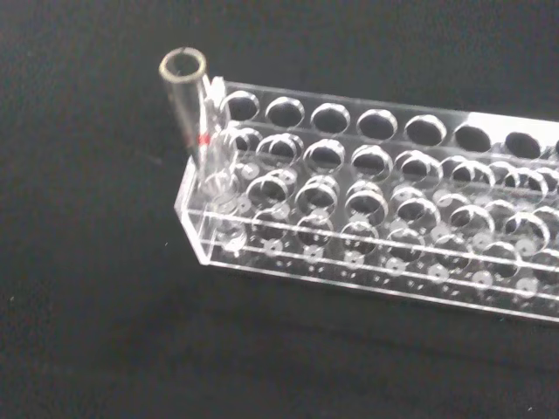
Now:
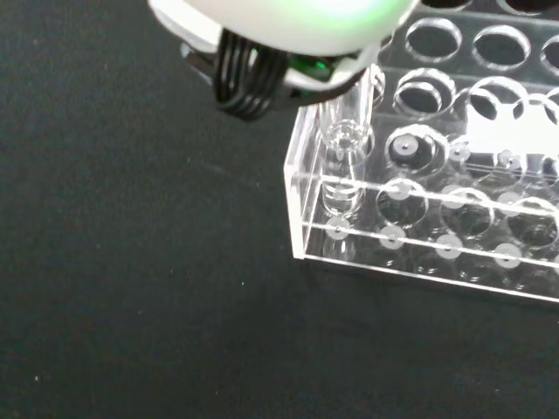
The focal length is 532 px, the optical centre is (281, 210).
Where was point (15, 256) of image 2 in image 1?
[1, 215]
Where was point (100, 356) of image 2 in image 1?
[56, 290]
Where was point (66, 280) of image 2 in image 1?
[37, 235]
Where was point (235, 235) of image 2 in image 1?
[164, 211]
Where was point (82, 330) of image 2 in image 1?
[45, 271]
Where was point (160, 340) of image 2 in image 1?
[100, 282]
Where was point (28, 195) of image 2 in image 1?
[14, 171]
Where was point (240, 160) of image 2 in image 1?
[175, 156]
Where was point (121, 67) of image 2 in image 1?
[94, 78]
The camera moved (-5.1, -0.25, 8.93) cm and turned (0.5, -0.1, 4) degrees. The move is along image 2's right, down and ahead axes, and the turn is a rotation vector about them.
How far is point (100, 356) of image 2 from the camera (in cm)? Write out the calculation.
Match in image 1: (56, 290)
Lens distortion: small
Corrected for the turn = (56, 290) rotated by (-0.5, 0.1, -4) degrees = (63, 310)
Parallax in y = 310 - 356 = -46 px
Pixels from centre = 310 - 210 = 100 px
Depth = (focal length * move down - pixels from centre * move ahead) / parallax = (532 * (-0.25) - 100 * 8.93) / (-46) = (-133 - 893) / (-46) = -1026 / (-46) = 22.3 cm
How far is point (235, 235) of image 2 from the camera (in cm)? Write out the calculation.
Match in image 1: (164, 211)
Lens distortion: small
Corrected for the turn = (164, 211) rotated by (-0.5, 0.1, -4) degrees = (165, 224)
Parallax in x = 165 - 235 = -70 px
Pixels from centre = 165 - 281 = -116 px
Depth = (focal length * move right - pixels from centre * move ahead) / parallax = (532 * (-5.1) - (-116) * 8.93) / (-70) = (-2713.2 - (-1035.88)) / (-70) = -1677.32 / (-70) = 24.0 cm
